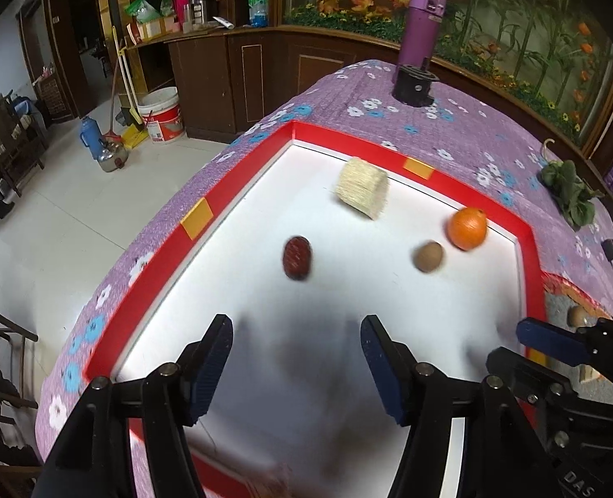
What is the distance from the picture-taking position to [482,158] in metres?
0.28

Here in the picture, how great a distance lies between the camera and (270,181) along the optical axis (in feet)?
0.67

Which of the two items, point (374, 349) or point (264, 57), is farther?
point (264, 57)

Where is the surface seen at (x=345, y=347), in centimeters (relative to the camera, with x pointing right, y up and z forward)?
(2.2, -5.5, 13.3)

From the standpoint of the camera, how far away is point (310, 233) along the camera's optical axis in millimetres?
174

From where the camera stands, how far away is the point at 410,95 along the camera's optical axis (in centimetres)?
32.5

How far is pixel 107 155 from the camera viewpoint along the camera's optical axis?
1218 millimetres

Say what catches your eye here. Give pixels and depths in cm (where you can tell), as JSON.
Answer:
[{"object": "purple flask", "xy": [421, 24]}, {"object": "small brown round fruit", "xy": [428, 255], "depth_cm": 15.3}, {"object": "cloth", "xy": [444, 123], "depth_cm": 32.0}, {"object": "dark red date", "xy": [296, 257], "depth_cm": 14.5}, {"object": "black fixture", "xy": [415, 83], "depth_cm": 30.7}]

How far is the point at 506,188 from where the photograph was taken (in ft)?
0.79

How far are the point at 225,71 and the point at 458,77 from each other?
113.4 cm

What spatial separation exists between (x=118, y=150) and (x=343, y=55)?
1496 millimetres

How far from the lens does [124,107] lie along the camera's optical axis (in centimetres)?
140.2

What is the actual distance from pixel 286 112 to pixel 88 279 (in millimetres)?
1231

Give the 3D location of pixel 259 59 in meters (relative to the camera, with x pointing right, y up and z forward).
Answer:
(-0.229, 0.977, 1.027)

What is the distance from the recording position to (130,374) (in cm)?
11.2

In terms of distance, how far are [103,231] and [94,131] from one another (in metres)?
0.84

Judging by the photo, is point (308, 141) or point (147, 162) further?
point (147, 162)

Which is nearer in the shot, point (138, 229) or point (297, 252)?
point (297, 252)
